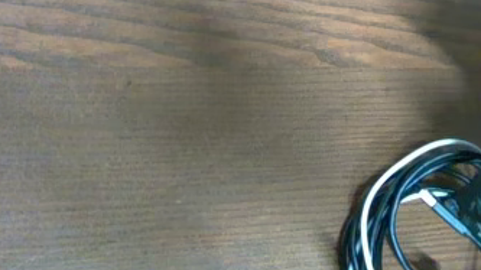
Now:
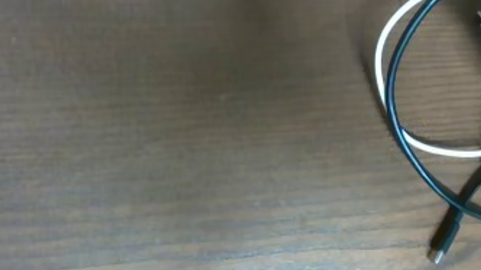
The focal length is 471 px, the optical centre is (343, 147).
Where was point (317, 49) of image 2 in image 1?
[269, 158]
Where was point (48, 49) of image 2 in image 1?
[14, 155]
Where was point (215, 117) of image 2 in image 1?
[170, 220]
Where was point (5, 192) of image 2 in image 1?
out of view
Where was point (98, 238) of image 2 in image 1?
out of view
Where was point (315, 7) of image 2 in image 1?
[269, 120]
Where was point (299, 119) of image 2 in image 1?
[250, 222]
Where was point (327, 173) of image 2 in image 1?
out of view
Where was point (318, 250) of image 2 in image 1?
out of view
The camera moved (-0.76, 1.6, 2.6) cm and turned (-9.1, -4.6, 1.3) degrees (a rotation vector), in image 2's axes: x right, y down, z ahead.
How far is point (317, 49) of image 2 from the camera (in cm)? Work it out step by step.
Match in image 1: (269, 158)
Lens distortion: small
With the camera's turn undone = (269, 158) rotated by (9.1, 4.6, -1.3) degrees = (306, 84)
Parallax in y = 84 − 49 = 35 px
Pixels from centre = 84 − 147 = -63 px
Depth = (focal length × move down − pixels from centre × move ahead) / parallax = (471 × 1.6 − (-63) × 2.6) / 35 = (753.6 − (-163.8)) / 35 = 917.4 / 35 = 26.2 cm
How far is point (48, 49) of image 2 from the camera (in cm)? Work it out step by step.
Match in image 1: (14, 155)
Lens distortion: small
With the camera's turn undone = (14, 155) rotated by (9.1, 4.6, -1.3) degrees = (64, 88)
Parallax in y = 88 − 49 = 39 px
Pixels from centre = 88 − 147 = -59 px
Depth = (focal length × move down − pixels from centre × move ahead) / parallax = (471 × 1.6 − (-59) × 2.6) / 39 = (753.6 − (-153.4)) / 39 = 907 / 39 = 23.3 cm
